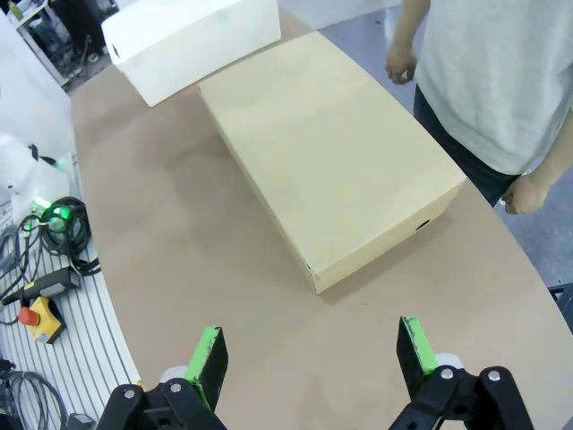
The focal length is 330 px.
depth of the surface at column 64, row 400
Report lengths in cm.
50.6 cm.

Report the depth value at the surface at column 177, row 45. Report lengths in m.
0.520 m.

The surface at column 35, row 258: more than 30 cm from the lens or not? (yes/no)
Yes.

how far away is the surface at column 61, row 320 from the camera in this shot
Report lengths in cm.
56.9 cm.

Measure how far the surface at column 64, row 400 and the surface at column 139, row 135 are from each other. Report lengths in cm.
57.8 cm.

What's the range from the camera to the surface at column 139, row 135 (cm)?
59.6 cm.

